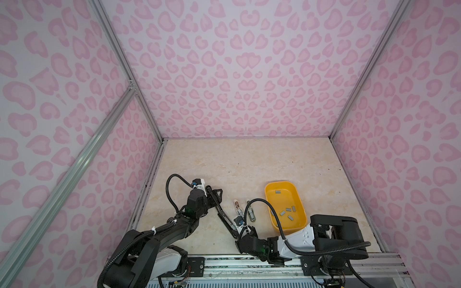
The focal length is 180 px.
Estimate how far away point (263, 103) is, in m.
1.074
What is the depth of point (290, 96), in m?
1.038
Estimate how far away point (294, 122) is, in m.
1.182
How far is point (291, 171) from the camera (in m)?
1.066
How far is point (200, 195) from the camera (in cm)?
69.4
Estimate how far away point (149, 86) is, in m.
0.976
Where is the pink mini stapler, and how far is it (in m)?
(235, 202), 0.869 m
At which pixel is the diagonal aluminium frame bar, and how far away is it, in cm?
(98, 137), 69.2 cm
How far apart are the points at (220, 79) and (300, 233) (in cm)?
81.3
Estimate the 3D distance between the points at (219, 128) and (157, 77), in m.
0.464
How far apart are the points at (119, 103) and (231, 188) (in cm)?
68.3
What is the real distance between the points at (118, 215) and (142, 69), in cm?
72.5
